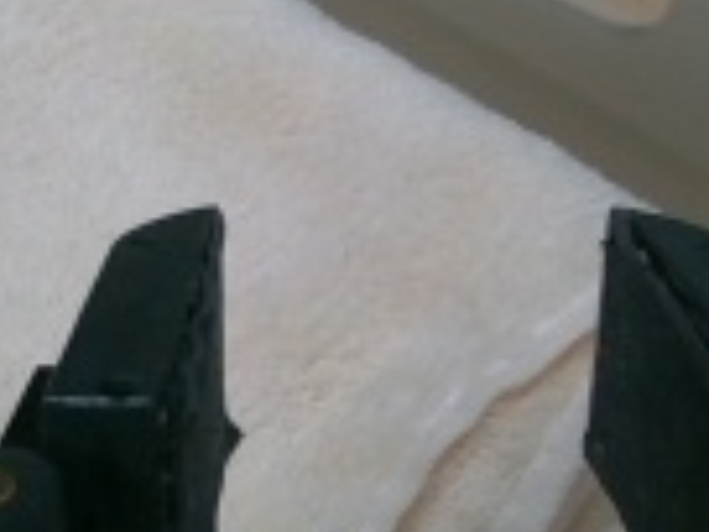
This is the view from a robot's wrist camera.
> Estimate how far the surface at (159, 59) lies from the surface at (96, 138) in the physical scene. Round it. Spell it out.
two centimetres
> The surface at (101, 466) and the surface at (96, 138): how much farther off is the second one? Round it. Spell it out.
eleven centimetres
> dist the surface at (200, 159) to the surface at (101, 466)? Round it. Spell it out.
eleven centimetres
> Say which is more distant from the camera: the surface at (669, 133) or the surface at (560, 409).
the surface at (669, 133)
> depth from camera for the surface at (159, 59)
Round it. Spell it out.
nineteen centimetres
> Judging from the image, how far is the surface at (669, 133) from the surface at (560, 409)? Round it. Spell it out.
seven centimetres
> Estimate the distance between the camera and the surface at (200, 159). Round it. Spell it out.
eighteen centimetres
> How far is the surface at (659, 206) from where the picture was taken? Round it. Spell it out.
twenty-one centimetres
